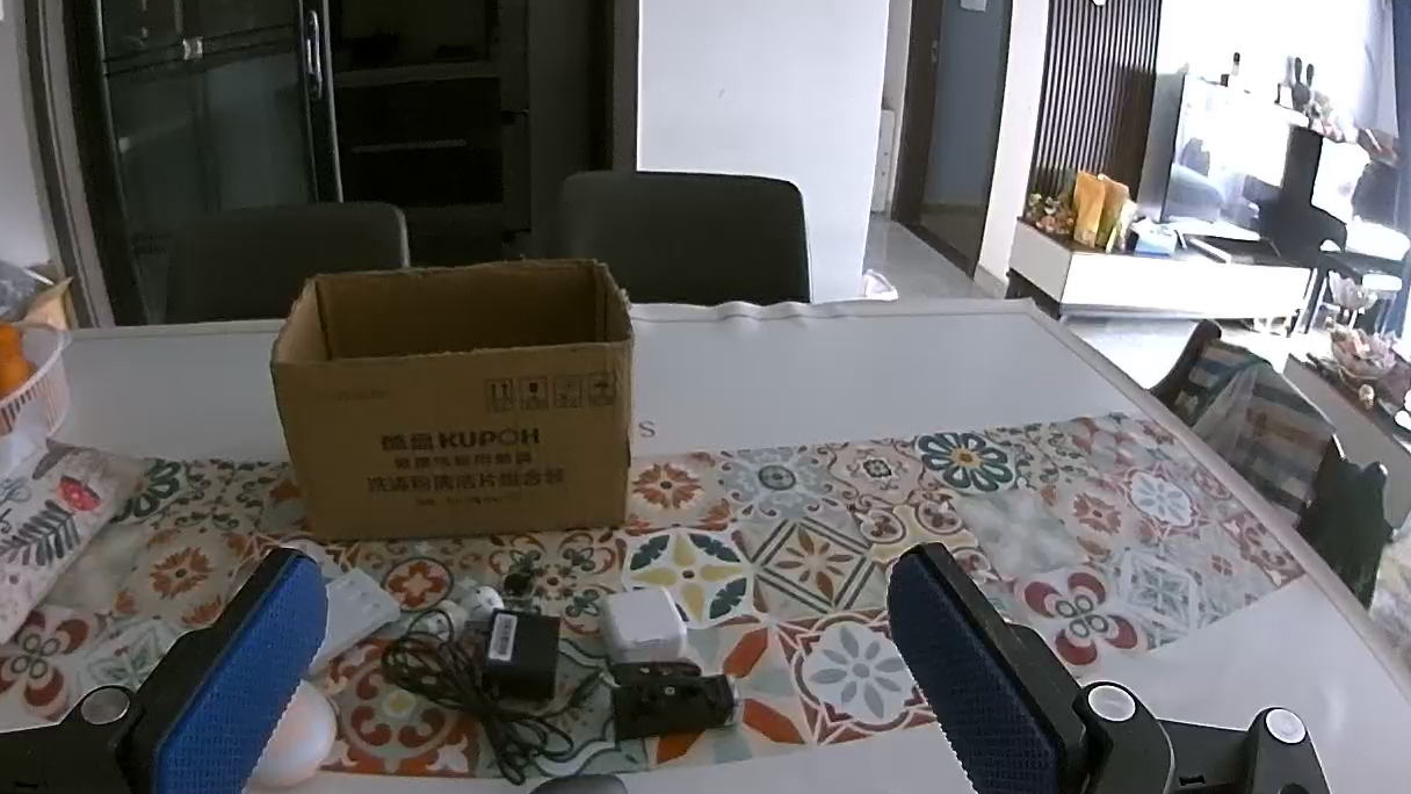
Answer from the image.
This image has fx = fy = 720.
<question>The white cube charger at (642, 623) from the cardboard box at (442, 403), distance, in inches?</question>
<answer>7.1 in</answer>
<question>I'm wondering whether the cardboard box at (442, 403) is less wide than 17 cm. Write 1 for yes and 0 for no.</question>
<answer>0</answer>
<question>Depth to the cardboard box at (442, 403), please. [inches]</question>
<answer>17.1 in</answer>
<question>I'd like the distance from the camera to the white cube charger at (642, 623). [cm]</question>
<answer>39.2 cm</answer>
